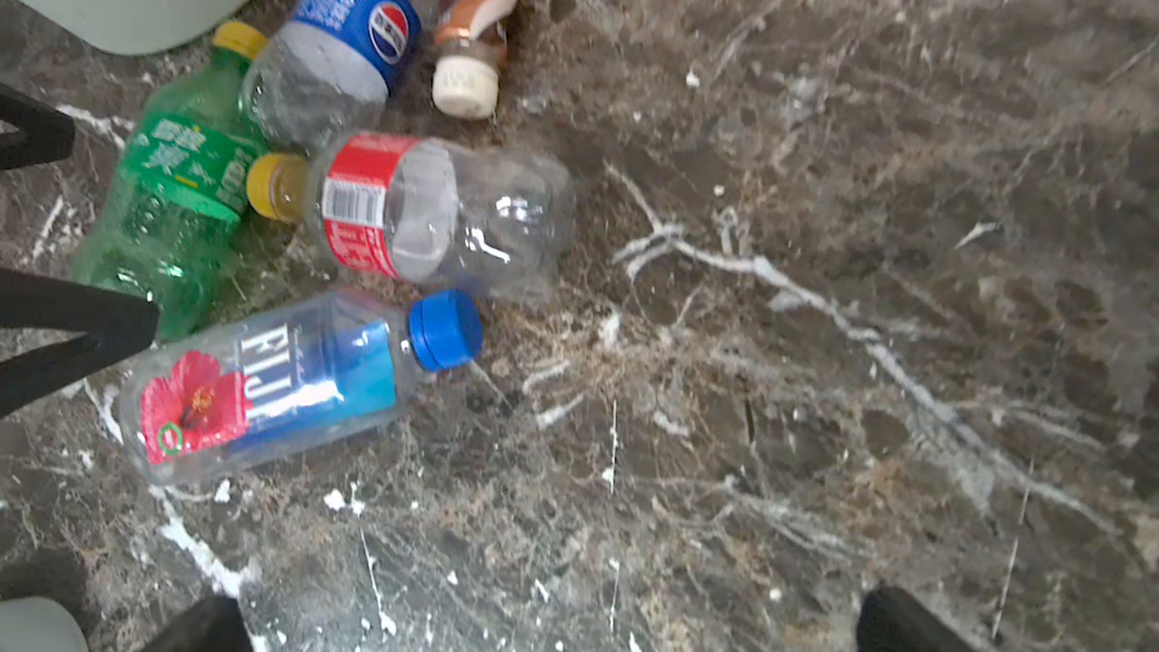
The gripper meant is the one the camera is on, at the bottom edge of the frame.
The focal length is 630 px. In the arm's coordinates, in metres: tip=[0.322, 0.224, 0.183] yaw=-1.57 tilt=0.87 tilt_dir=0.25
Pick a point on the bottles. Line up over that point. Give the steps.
Bottles: pixel (334, 215)
Going straight down, the gripper lands at: (667, 561)
Error right in the picture ~ -0.125 m
Error up in the picture ~ 0.129 m
Picture right, in the arm's axes = (cos(yaw), sin(yaw)) = (cos(-1.57), sin(-1.57)) = (0.001, -1.000)
Picture up, in the arm's axes = (-sin(yaw), cos(yaw)) = (1.000, 0.001)
Move = error right * picture right + error up * picture up = -0.125 * (0.001, -1.000) + 0.129 * (1.000, 0.001) = (0.129, 0.125) m
Goal = tip + move = (0.322, 0.224) + (0.129, 0.125) = (0.451, 0.349) m
Length of the move = sqrt(0.129**2 + 0.125**2) = 0.180 m
Lined up already (within 0.02 m)? 0.180 >= 0.02, so no
